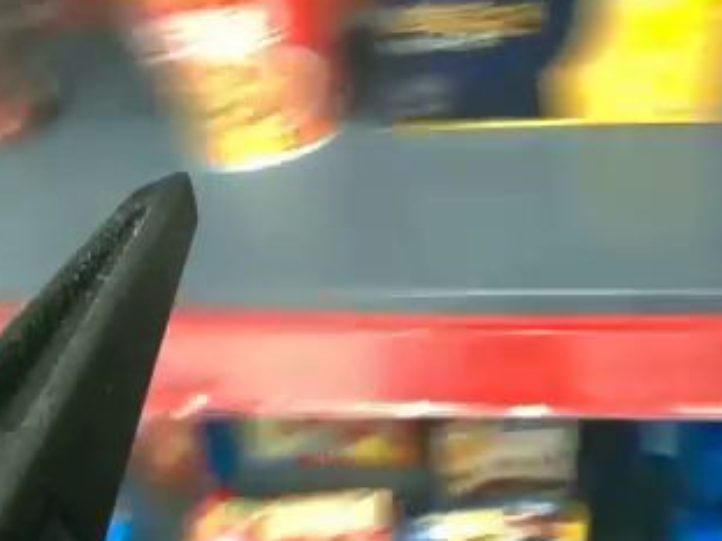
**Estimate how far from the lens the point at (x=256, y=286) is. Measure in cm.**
30.8 centimeters.

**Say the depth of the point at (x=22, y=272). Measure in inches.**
13.2 inches.

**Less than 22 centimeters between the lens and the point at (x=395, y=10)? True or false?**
False.

